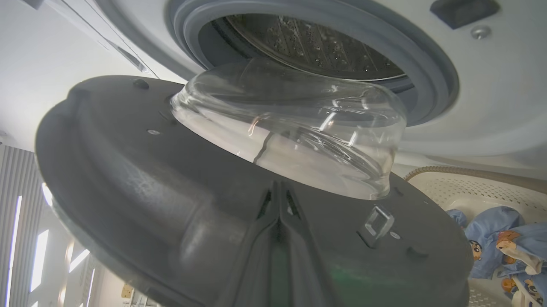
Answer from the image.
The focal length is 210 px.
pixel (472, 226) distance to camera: 408 mm
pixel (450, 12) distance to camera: 113 mm
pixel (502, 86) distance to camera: 155 mm
